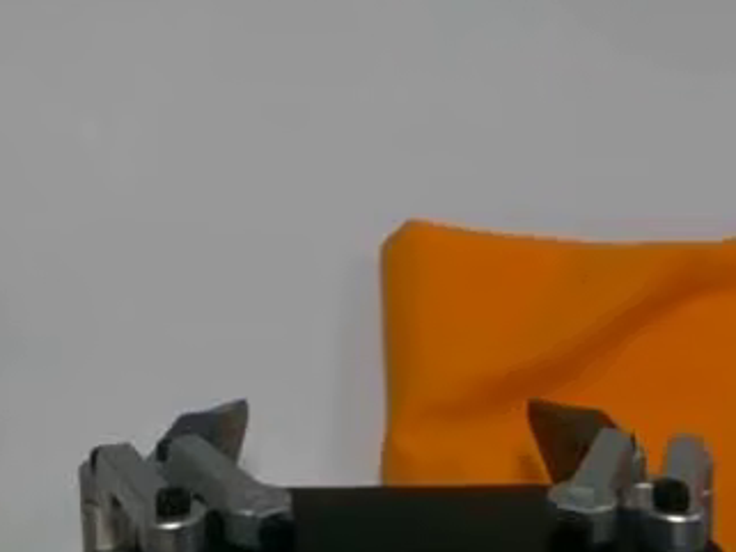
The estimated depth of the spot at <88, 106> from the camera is 36.0 cm.
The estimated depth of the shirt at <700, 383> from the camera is 29.3 cm.
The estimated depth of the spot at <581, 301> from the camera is 30.1 cm.
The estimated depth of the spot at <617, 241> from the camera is 34.3 cm.
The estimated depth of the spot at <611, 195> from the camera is 36.5 cm.
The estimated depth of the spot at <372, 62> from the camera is 41.5 cm.
